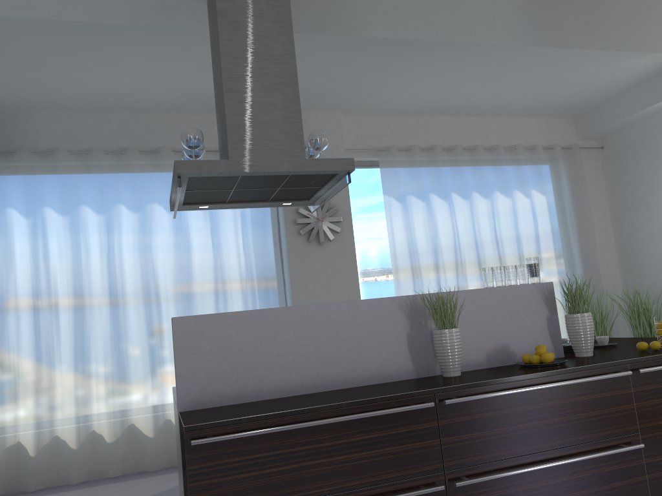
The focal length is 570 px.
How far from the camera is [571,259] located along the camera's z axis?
277 inches

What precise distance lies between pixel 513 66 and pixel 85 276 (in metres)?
4.62

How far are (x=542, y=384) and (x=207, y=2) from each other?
9.41 feet

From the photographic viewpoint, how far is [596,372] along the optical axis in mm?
2855

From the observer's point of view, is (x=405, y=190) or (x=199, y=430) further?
(x=405, y=190)

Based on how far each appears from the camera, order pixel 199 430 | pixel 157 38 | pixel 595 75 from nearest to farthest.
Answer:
pixel 199 430 < pixel 157 38 < pixel 595 75

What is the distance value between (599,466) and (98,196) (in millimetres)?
4736

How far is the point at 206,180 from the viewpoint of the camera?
3.16m

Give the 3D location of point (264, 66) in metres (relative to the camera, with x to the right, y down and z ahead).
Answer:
(-0.37, -1.00, 3.16)

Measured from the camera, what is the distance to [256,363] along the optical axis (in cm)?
284

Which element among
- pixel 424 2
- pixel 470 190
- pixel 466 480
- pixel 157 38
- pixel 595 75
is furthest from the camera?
pixel 470 190

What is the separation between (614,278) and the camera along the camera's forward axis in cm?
730

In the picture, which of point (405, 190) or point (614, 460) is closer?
point (614, 460)

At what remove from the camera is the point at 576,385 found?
2811 mm

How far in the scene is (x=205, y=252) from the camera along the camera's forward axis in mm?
5752

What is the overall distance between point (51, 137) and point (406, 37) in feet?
11.8

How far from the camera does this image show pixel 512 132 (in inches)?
283

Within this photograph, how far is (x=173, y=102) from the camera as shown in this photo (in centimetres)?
566

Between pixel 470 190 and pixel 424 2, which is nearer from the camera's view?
pixel 424 2

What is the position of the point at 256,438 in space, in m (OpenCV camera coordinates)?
(-0.30, 0.77, 2.33)

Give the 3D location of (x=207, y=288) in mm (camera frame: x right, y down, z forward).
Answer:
(-1233, 402, 5710)

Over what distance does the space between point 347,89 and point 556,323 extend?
132 inches

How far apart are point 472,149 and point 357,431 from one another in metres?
5.10
